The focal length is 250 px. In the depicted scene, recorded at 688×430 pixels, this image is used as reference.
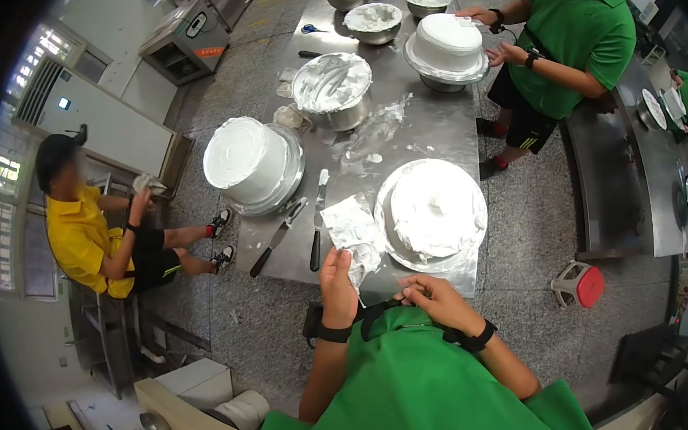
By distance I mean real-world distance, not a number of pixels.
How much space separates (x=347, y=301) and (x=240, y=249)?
53.7cm

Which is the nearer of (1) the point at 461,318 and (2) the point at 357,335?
(1) the point at 461,318

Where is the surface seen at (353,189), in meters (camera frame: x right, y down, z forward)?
(0.030, -0.076, 0.766)

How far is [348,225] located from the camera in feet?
1.395

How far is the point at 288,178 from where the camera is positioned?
677 mm

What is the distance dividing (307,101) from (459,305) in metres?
0.724

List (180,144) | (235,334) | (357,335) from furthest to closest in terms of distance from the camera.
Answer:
(180,144) > (235,334) > (357,335)

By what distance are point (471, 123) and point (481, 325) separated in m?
0.662

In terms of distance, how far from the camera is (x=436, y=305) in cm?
38.0

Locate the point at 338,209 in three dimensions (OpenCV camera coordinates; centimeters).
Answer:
(-0.9, -0.9, 42.3)

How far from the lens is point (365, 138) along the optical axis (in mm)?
793

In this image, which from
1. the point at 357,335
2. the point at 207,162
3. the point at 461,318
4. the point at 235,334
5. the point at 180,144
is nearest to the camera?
the point at 461,318

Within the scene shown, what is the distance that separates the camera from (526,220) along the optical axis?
50.28 inches

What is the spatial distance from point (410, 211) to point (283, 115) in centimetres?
60.9

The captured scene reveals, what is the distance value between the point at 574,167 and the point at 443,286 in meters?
1.696

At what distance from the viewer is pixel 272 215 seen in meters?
0.805

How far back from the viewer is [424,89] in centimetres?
78.3

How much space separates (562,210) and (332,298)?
168.5 cm

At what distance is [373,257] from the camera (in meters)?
0.430

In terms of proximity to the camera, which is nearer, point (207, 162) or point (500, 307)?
point (207, 162)

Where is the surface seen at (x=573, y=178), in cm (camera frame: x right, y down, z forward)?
(159.8, -28.7, 120.8)

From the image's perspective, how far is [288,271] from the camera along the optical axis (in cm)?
76.4

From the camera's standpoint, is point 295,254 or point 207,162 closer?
point 207,162
